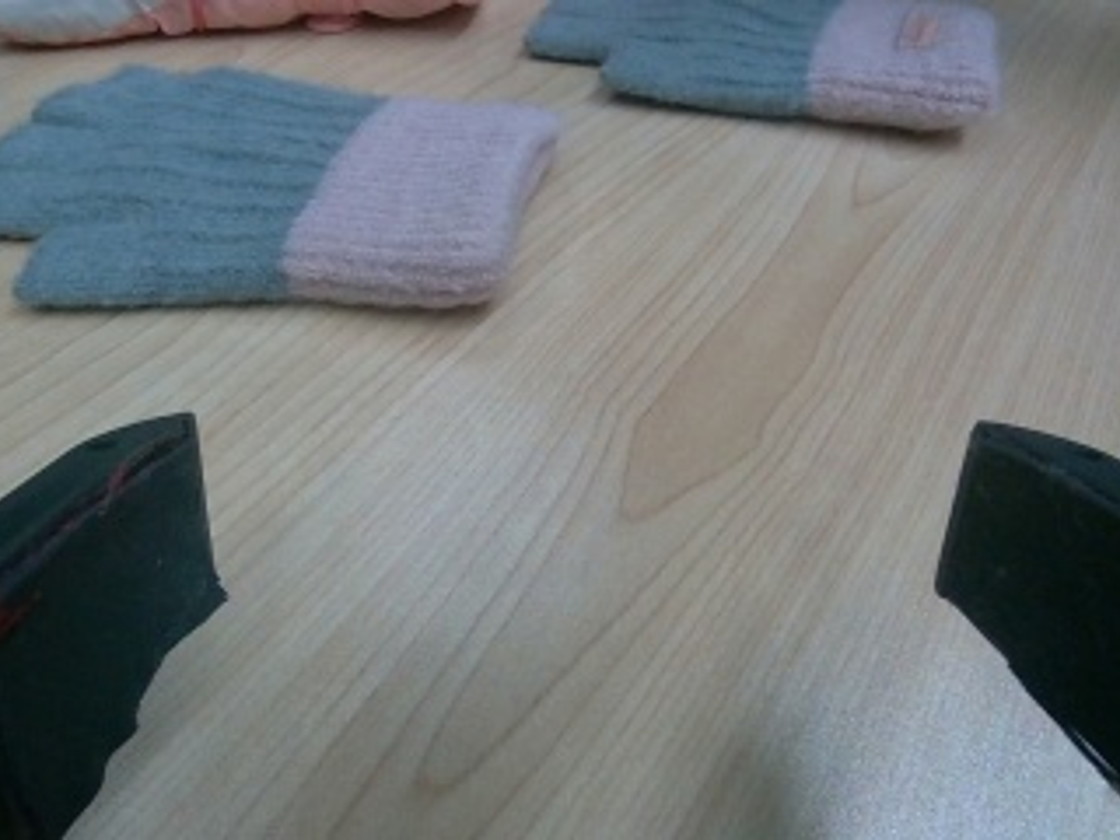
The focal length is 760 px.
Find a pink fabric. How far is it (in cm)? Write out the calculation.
Position in the image: (904, 71)
Opposite edges: (813, 64), (995, 64)
Size in the image = 995 − 813 = 182 px
Real size ≈ 5.2 cm
Distance from the camera = focal length × real size / size in the image = 760 × 5.2 / 182 = 21.7 cm
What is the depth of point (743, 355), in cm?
17.1
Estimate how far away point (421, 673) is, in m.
0.12
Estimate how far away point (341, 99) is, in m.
0.23
